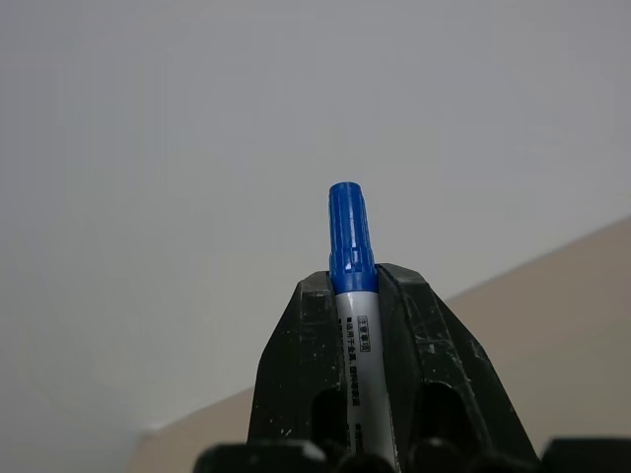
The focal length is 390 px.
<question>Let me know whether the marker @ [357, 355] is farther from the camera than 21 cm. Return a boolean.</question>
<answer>False</answer>
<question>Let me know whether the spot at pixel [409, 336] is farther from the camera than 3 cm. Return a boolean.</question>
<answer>True</answer>
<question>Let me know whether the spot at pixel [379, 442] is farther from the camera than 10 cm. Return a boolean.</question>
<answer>False</answer>
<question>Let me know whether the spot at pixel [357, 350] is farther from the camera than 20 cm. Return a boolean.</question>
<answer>False</answer>
